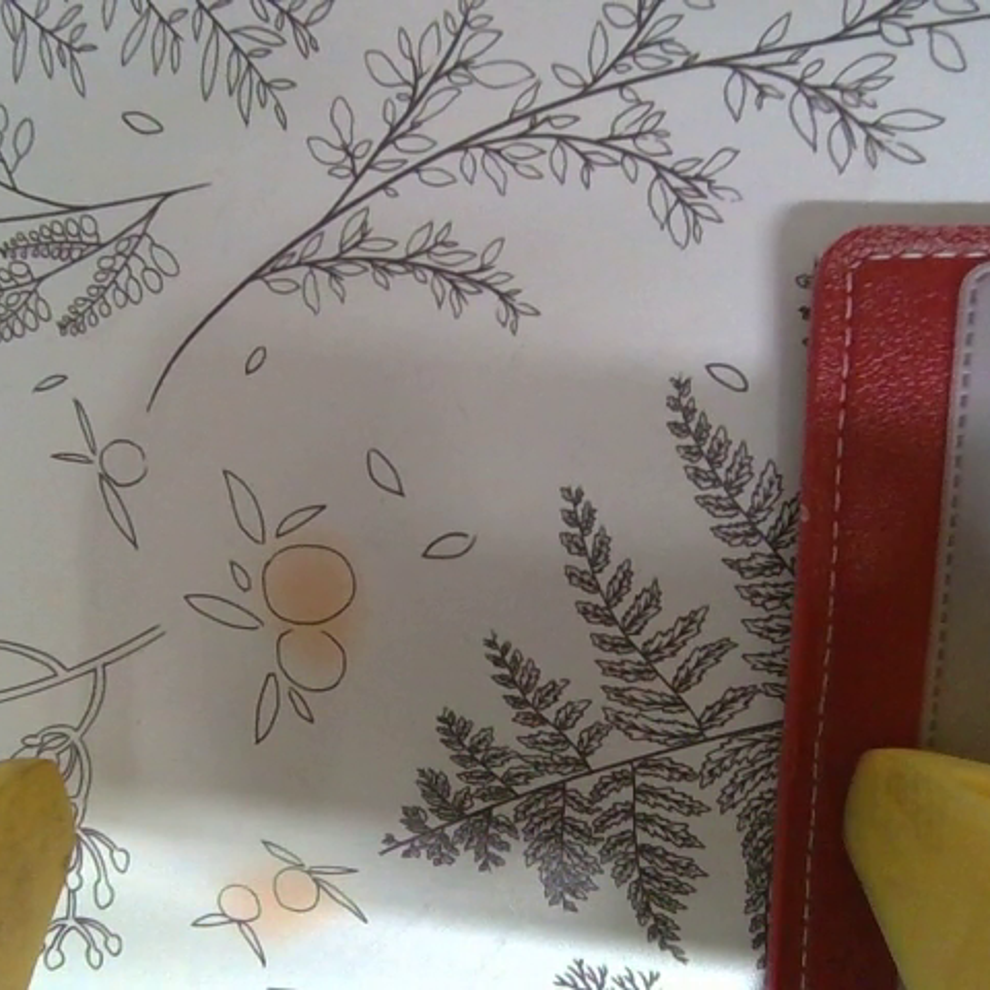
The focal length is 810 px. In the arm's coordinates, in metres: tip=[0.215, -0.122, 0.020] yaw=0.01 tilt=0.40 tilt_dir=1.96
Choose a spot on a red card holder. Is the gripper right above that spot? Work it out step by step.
Red card holder: at (889, 279)
Spot straight below the gripper: (477, 755)
Error right in the picture ~ 0.048 m
Error up in the picture ~ 0.057 m
Picture right, in the arm's axes = (cos(yaw), sin(yaw)) = (cos(0.01), sin(0.01)) = (1.000, 0.010)
Picture up, in the arm's axes = (-sin(yaw), cos(yaw)) = (-0.010, 1.000)
Move = error right * picture right + error up * picture up = 0.048 * (1.000, 0.010) + 0.057 * (-0.010, 1.000) = (0.047, 0.057) m
Goal = tip + move = (0.215, -0.122) + (0.047, 0.057) = (0.262, -0.065) m
Length of the move = sqrt(0.047**2 + 0.057**2) = 0.074 m
Lined up (within 0.02 m)? 0.074 >= 0.02, so no
